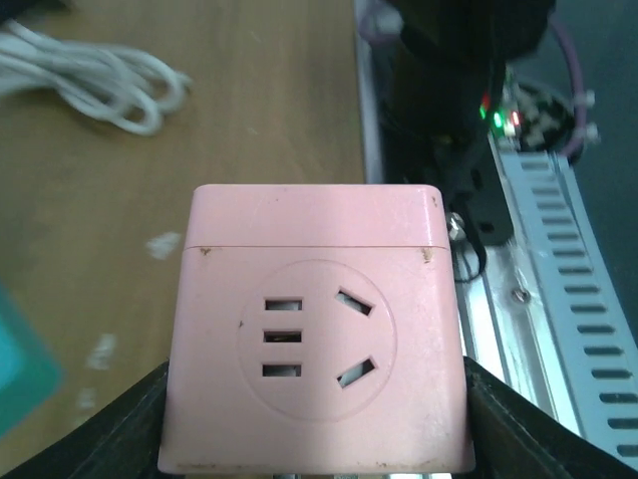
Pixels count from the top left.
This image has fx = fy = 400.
Query: How far is the spot at 180,209 from me, looking through this camera?
1) 0.404 metres 2) 1.110 metres 3) 0.669 metres 4) 0.243 metres
Result: 4) 0.243 metres
Query: What is the distance between the spot at 332,387 and the spot at 609,185, measured point to point?
1) 0.156 metres 2) 0.258 metres
Result: 2) 0.258 metres
Query: Please report the distance between the lens and the spot at 454,389.
1) 0.074 metres 2) 0.145 metres 3) 0.038 metres
Result: 1) 0.074 metres
Query: Depth to the spot at 579,365, please.
1) 0.192 metres 2) 0.334 metres 3) 0.110 metres 4) 0.582 metres
Result: 1) 0.192 metres
Query: Could you check which is nearer to the camera, the spot at 609,185 or the spot at 443,388?
1) the spot at 609,185 2) the spot at 443,388
Result: 2) the spot at 443,388
Query: Estimate depth: the spot at 188,270.
1) 0.042 metres 2) 0.011 metres 3) 0.082 metres 4) 0.022 metres
Result: 3) 0.082 metres
Query: Please compute the straight-line distance between the spot at 180,209 and the spot at 454,389.
1) 0.072 metres 2) 0.208 metres 3) 0.122 metres 4) 0.042 metres
Result: 2) 0.208 metres
Query: Camera distance of the spot at 332,387?
1) 0.036 metres 2) 0.074 metres
Result: 2) 0.074 metres
